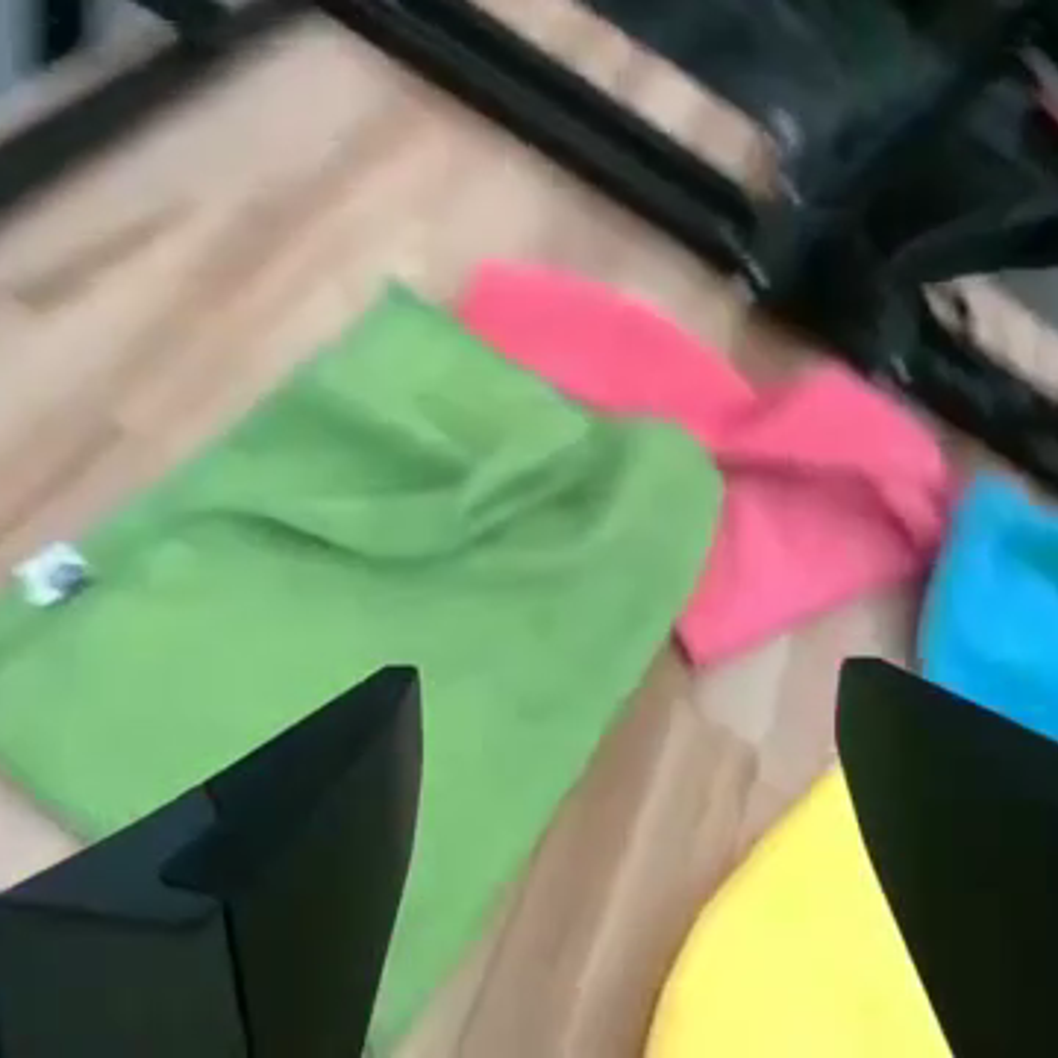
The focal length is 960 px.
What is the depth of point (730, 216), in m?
0.61
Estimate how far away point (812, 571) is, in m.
0.48
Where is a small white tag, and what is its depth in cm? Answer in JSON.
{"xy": [54, 574], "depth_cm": 33.2}
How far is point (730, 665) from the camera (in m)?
0.44
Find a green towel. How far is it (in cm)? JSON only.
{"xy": [448, 527], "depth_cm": 40.9}
